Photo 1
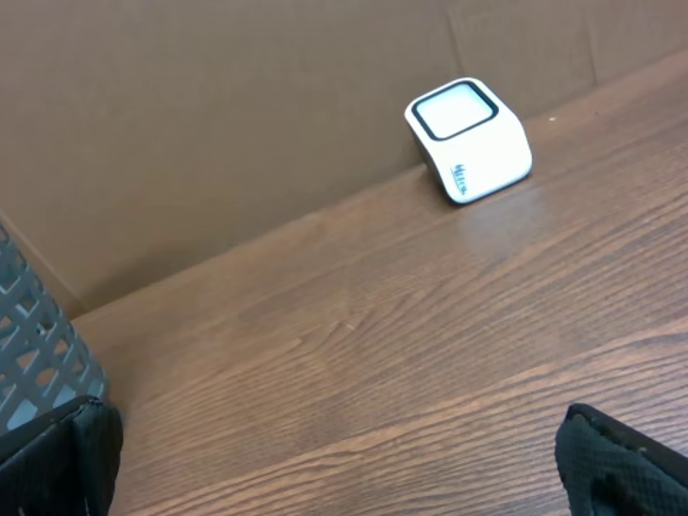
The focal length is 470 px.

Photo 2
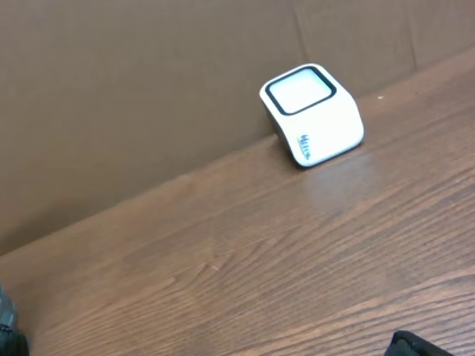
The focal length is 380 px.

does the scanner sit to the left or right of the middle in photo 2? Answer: Right.
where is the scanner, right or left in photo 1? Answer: Right.
